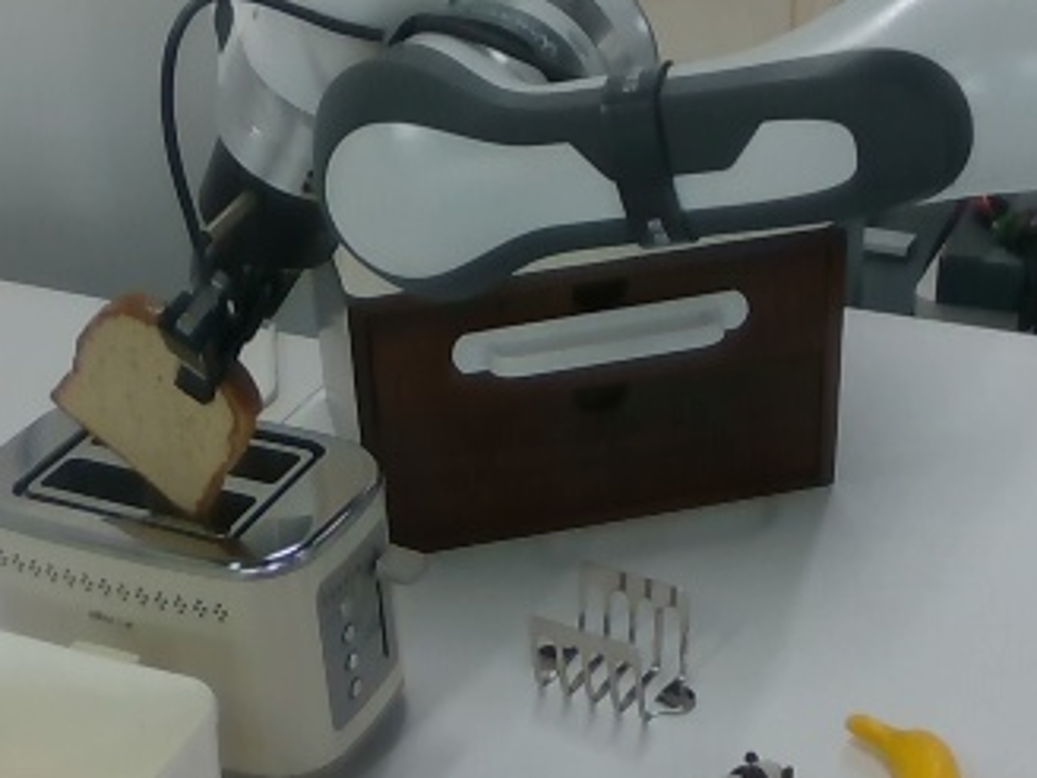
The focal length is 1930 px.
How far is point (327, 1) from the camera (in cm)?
81.6
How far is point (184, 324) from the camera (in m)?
0.945
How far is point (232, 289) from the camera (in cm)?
94.6
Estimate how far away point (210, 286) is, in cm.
95.0
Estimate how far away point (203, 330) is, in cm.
94.7
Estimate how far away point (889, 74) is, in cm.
66.4
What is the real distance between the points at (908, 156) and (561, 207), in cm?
12.9
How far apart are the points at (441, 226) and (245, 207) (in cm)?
19.5
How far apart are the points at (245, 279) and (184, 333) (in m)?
0.040
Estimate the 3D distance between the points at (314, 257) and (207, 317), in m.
0.063
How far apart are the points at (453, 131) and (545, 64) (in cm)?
6.4
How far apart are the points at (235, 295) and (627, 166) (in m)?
0.293
